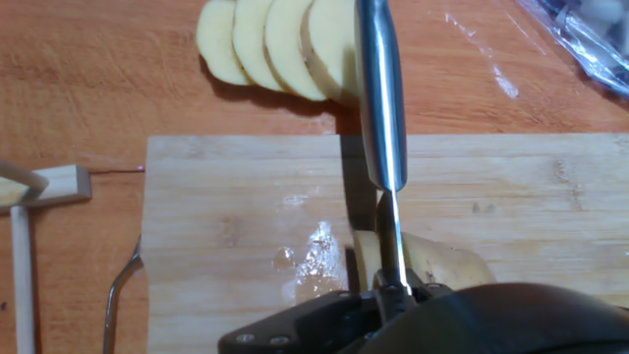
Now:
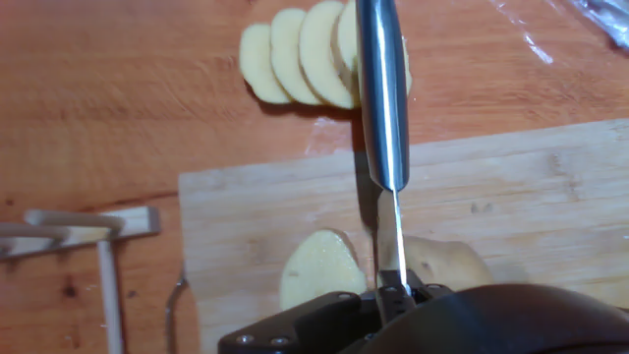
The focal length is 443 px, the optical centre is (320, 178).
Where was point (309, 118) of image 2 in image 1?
[266, 108]
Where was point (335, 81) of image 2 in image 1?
[301, 68]
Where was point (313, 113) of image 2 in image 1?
[271, 103]
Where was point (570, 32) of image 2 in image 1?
[542, 58]
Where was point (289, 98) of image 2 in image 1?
[248, 80]
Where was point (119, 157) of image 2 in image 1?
[37, 124]
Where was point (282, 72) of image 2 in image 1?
[243, 49]
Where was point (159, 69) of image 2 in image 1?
[103, 33]
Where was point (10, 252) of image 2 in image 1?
out of view
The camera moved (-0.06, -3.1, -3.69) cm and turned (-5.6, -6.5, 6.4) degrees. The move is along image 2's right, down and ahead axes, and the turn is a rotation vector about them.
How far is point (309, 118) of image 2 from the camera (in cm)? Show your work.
Same point in image 1: (266, 108)
Lens distortion: small
With the camera's turn undone = (266, 108) rotated by (5.6, 6.5, -6.4) degrees = (306, 67)
Shift in y = 67 - 118 = -51 px
Pixels from centre = 67 - 178 = -111 px
Depth = (focal length * move down - pixels from centre * move ahead) / shift = (443 * (-3.1) - (-111) * (-3.69)) / (-51) = (-1373.3 - 409.59) / (-51) = -1782.89 / (-51) = 35.0 cm
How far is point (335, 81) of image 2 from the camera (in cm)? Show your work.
Same point in image 1: (301, 68)
Lens distortion: small
With the camera's turn undone = (301, 68) rotated by (5.6, 6.5, -6.4) degrees = (336, 21)
Shift in y = 21 - 81 = -60 px
Pixels from centre = 21 - 178 = -157 px
Depth = (focal length * move down - pixels from centre * move ahead) / shift = (443 * (-3.1) - (-157) * (-3.69)) / (-60) = (-1373.3 - 579.33) / (-60) = -1952.63 / (-60) = 32.5 cm
